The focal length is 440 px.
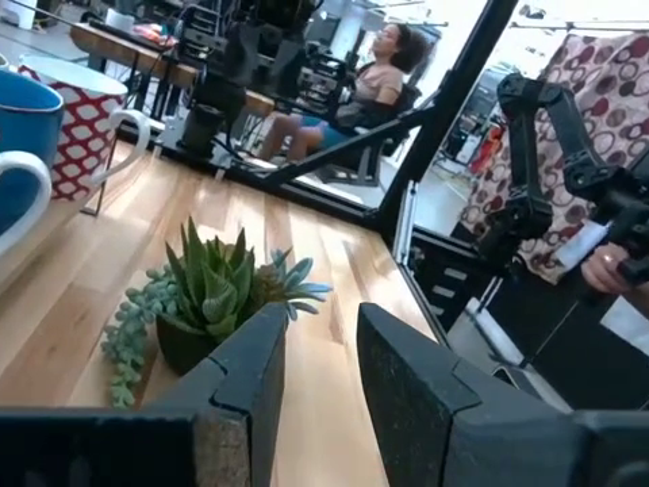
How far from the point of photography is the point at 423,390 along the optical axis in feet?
0.226

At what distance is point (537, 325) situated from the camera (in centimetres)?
259.2

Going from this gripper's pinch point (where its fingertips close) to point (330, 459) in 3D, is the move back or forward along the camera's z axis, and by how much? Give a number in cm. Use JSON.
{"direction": "forward", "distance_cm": 20.6}

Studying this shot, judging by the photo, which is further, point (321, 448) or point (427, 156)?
point (427, 156)

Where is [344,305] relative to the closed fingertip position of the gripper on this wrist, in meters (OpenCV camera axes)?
(0.022, 0.054, 0.419)

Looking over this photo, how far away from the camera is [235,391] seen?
0.062m

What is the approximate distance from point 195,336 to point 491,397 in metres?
0.250

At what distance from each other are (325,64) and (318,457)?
0.401 m

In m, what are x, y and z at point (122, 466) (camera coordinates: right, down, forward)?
(-0.017, 0.018, 0.034)

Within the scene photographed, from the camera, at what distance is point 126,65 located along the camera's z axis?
5.397ft

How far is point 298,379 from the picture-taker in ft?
1.236

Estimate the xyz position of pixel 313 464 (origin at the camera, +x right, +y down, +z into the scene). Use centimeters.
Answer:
(-0.8, 15.5, 30.5)

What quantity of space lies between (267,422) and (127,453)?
4.3 centimetres

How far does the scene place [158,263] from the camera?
1.443 ft

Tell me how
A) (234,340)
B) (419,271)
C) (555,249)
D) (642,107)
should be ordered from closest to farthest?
(234,340) → (419,271) → (642,107) → (555,249)

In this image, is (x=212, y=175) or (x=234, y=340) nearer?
(x=234, y=340)

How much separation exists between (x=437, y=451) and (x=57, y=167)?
38.7cm

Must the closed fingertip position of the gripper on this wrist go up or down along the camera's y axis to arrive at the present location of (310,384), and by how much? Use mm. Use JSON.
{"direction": "down", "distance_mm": 102}

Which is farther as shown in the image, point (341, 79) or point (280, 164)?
point (280, 164)

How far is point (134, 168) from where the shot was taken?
2.038ft

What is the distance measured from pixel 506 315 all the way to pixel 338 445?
276.2cm

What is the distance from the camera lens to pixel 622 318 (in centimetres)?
215.1

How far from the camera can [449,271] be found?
33.95 inches

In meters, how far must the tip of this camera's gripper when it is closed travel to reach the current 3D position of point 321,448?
0.248

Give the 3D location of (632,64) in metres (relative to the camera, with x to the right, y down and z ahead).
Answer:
(1.558, -0.911, 2.356)

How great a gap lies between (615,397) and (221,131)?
7.242 ft

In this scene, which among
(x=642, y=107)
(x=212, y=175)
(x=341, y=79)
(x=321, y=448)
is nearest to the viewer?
(x=321, y=448)
